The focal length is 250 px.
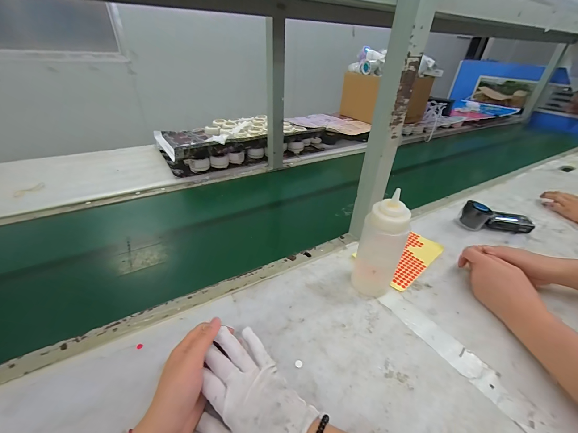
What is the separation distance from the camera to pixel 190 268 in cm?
66.0

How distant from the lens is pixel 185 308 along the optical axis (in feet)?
1.380

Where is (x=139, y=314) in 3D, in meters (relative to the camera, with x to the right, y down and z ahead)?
(-0.244, 0.159, 0.415)

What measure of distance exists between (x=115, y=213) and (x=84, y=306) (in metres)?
0.267

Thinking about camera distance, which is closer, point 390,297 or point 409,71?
point 409,71

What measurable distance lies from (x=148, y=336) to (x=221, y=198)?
59.3 cm

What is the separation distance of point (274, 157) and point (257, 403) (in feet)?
2.457

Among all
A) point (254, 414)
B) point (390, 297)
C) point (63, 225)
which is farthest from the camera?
point (63, 225)

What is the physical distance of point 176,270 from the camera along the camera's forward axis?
63.8 cm

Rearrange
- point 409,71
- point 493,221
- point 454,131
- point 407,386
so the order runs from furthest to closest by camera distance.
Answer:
point 454,131 → point 493,221 → point 409,71 → point 407,386

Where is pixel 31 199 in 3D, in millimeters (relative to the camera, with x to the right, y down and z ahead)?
(-727, -47, 717)

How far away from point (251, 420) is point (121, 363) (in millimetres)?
206

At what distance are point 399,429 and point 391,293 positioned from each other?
0.664ft

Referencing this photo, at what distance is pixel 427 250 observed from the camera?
21.93 inches

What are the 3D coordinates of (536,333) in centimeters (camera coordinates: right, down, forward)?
(34.8, 16.4, 35.7)

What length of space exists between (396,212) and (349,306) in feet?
0.583

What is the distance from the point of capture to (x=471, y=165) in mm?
1841

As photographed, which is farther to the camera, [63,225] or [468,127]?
[468,127]

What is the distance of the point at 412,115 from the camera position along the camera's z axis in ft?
4.293

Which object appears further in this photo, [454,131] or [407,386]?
[454,131]

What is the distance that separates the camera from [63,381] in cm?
31.9

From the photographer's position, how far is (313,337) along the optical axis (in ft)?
1.259

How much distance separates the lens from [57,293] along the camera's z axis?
0.551 metres
